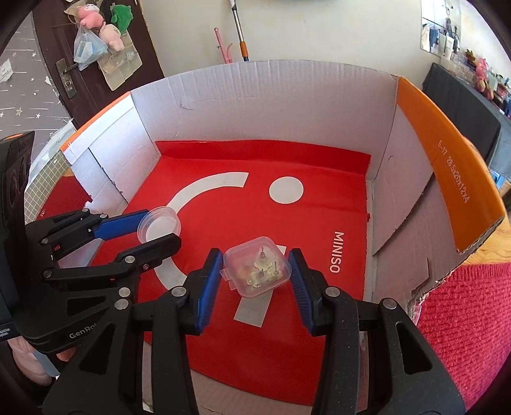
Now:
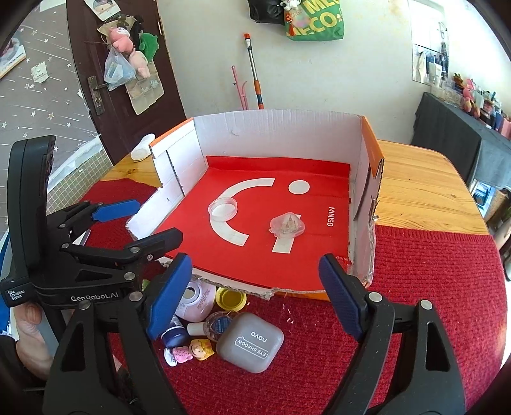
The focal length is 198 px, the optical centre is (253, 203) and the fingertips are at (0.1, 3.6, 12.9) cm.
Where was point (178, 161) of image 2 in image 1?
[111, 156]
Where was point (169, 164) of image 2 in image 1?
[97, 166]
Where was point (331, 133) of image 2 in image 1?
[342, 99]
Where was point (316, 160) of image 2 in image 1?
[316, 145]
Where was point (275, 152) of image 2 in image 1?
[250, 131]
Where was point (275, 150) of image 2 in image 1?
[249, 128]
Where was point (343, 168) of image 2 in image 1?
[360, 160]
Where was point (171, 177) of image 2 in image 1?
[104, 182]
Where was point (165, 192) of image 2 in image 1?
[97, 206]
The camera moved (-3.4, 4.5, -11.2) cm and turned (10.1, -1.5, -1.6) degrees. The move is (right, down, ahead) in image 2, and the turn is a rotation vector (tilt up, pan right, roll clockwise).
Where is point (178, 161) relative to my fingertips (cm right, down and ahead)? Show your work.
In image 1: (111, 156)
Lens distortion: too large to triangulate
Depth ≈ 29.8 cm
Right of the camera ≈ -12.2 cm
Down from the camera ≈ -6.9 cm
Offset = (right, down, depth) − fingertips = (-12.2, -6.9, 29.8) − (0.1, 3.6, 12.9) = (-12.3, -10.5, 16.9) cm
Would the fingertips close on that exact spot? no
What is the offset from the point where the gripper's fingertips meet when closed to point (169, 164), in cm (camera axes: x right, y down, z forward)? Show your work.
In image 1: (97, 166)
Lens distortion: too large to triangulate
Depth ≈ 28.4 cm
Right of the camera ≈ -13.1 cm
Down from the camera ≈ -6.1 cm
Offset = (right, down, depth) − fingertips = (-13.1, -6.1, 28.4) − (0.1, 3.6, 12.9) = (-13.2, -9.7, 15.5) cm
Would the fingertips close on that exact spot? no
